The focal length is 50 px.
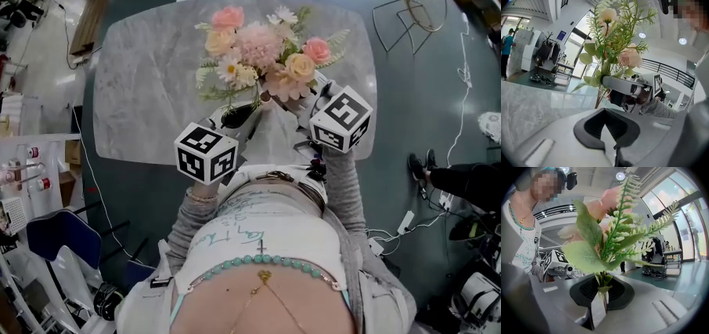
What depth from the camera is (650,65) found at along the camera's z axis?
10.611 ft

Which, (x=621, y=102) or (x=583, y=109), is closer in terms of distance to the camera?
(x=621, y=102)

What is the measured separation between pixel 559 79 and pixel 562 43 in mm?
1723

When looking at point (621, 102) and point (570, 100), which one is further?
point (570, 100)

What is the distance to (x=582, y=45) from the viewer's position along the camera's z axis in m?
2.595

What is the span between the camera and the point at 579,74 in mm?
3237

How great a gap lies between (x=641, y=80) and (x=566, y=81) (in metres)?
2.810

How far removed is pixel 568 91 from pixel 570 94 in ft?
4.683

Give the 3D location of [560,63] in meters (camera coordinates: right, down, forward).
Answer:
(-1.674, -0.739, 1.624)

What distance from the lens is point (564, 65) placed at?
1.744 m

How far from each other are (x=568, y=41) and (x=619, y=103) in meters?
3.569

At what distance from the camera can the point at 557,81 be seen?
174.8 cm

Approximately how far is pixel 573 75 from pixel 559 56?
4.477 ft

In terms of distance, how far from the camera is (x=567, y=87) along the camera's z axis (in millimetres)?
1864

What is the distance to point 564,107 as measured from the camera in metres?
0.359

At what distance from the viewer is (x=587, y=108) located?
490 mm

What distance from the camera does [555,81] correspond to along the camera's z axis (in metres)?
1.664

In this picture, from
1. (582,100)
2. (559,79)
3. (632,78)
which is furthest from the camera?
(559,79)

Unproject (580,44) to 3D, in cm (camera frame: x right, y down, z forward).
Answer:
(-139.0, -223.3, 252.6)

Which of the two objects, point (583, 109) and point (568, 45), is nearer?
point (583, 109)

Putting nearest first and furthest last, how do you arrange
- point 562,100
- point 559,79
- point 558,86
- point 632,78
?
point 632,78 < point 562,100 < point 558,86 < point 559,79

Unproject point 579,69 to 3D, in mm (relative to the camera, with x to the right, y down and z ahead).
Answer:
(-1598, -854, 3117)

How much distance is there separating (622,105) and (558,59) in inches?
113.31
